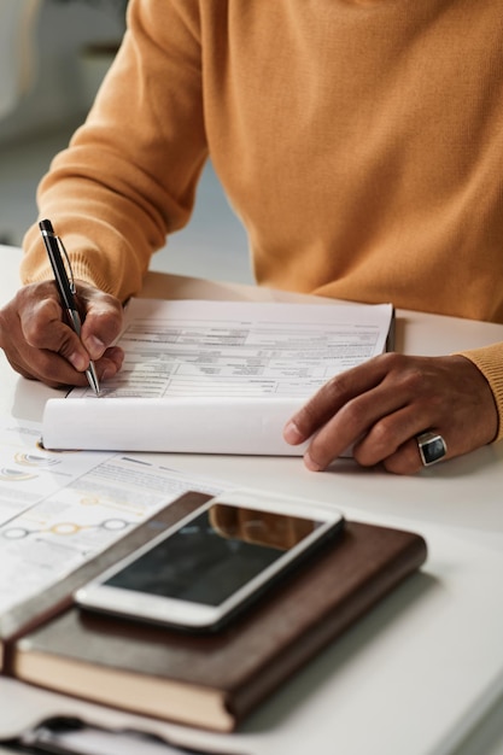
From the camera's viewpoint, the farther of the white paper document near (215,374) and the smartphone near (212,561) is the white paper document.
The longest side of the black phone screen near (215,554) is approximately 0.1 metres.
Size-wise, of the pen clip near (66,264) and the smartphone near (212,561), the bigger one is the smartphone.
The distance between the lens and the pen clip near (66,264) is 1.4 metres.
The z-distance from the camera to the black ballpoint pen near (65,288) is 1.2 metres.
